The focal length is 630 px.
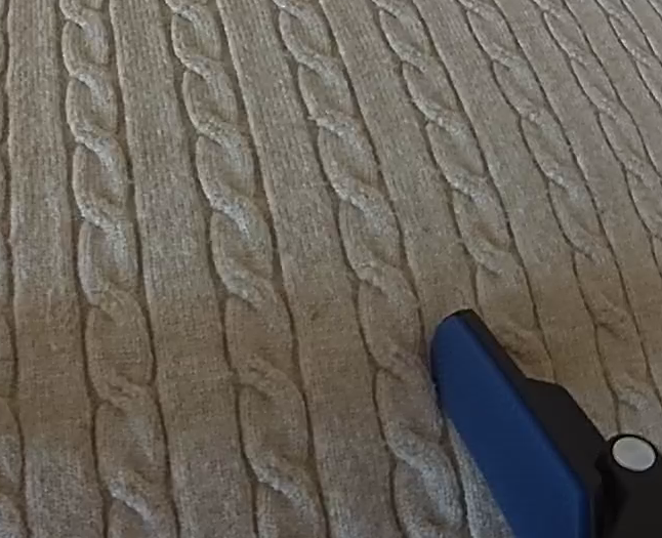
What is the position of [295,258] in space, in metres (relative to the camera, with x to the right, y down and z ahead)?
(-0.007, -0.002, 0.132)

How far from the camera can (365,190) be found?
14.1cm

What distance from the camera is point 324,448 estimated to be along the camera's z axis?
0.116 m

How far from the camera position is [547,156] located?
0.156 metres

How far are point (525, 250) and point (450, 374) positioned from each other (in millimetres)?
40

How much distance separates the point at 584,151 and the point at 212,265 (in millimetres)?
104

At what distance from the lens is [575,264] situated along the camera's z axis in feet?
0.475

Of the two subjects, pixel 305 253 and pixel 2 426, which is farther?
pixel 305 253

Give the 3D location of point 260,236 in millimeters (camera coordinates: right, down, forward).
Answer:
(-15, -7, 131)

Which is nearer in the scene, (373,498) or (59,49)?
(373,498)

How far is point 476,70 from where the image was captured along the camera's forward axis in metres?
0.164

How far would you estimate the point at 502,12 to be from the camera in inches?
6.92

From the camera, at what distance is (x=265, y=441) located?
115 millimetres

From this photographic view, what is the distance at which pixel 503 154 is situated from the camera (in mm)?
153

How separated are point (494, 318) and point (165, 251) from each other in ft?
0.235

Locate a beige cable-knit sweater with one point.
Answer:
[175,56]
